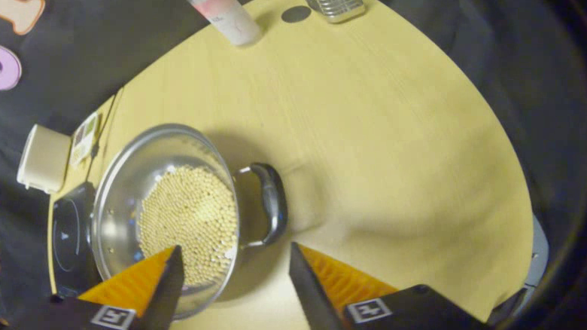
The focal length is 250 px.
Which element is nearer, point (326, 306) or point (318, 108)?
point (326, 306)

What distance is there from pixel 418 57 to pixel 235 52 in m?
0.30

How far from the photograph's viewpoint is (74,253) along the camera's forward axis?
0.31m

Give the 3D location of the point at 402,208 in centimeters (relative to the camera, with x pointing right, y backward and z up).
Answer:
(11.0, -21.8, -4.8)

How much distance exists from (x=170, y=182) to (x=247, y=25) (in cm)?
31.3

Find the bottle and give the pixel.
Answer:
(219, 14)

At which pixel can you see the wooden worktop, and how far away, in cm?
(388, 123), 24.8 cm

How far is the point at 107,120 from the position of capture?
0.49 metres

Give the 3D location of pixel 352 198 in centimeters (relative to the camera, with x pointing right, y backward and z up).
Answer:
(6.2, -24.0, -3.8)

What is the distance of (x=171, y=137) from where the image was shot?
271 millimetres

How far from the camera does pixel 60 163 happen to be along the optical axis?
52.3cm

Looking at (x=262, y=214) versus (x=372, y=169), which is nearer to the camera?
(x=372, y=169)

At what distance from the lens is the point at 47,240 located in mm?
533

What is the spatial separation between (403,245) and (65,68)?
780mm

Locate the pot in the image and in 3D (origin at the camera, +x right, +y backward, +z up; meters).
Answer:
(171, 218), at (-0.172, -0.308, -0.092)

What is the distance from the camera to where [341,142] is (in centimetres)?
26.2

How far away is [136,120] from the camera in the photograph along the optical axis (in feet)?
1.42

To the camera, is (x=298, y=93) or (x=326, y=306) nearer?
(x=326, y=306)

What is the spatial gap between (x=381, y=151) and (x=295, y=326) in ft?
0.76

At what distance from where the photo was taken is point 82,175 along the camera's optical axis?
474 millimetres
